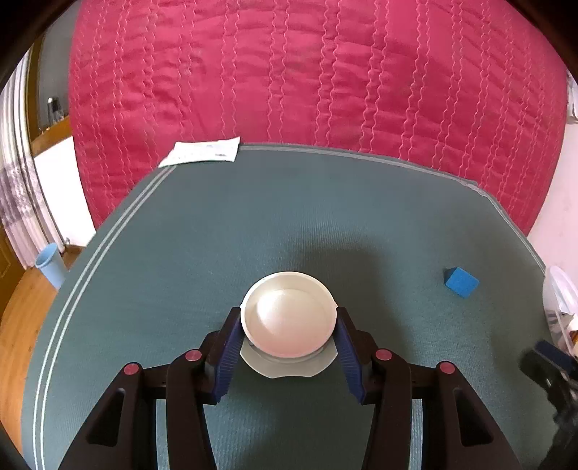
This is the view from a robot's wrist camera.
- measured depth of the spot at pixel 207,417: 9.8cm
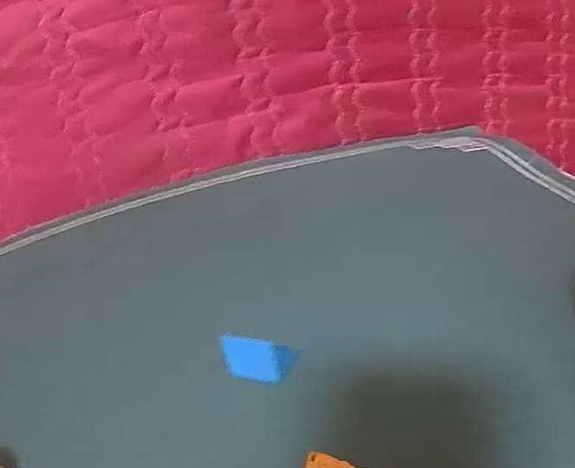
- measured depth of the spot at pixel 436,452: 21.0cm
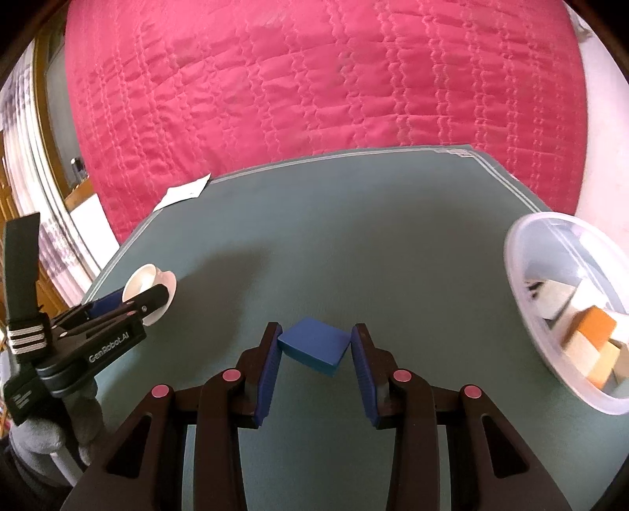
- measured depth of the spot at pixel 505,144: 40.0cm
